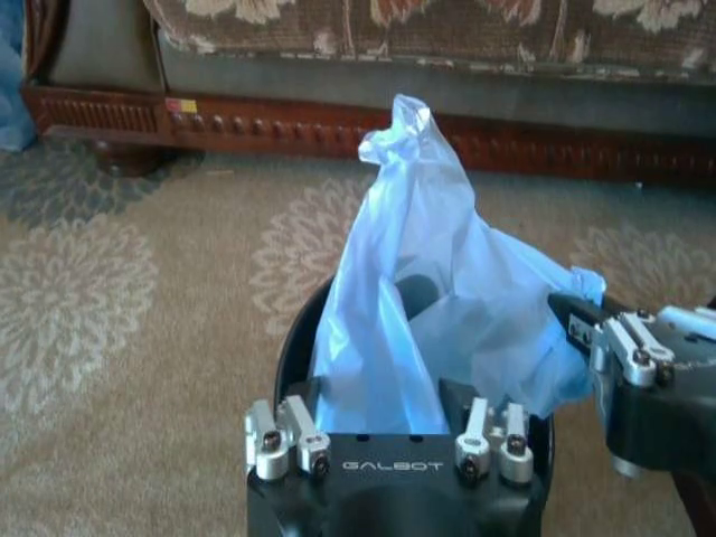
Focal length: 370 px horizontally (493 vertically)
**Question:** what depth is point (x=222, y=244) at
**Answer:** 71.4cm

**Question:** what depth is point (x=525, y=209) at
**Answer:** 83.8cm

**Question:** what depth is point (x=107, y=250) at
**Answer:** 68.4cm

**Question:** what depth is point (x=563, y=324) at
**Answer:** 22.1cm

**Question:** what depth is point (x=616, y=171) at
**Answer:** 77.5cm

**Question:** what depth is point (x=222, y=405) at
**Answer:** 53.5cm

**Question:** Compute the norm of the vector from point (x=107, y=250) to point (x=222, y=244).
**Answer:** 20.8cm

**Question:** Quick check: how far is point (x=452, y=481) from point (x=616, y=171)?
**Answer:** 86.1cm

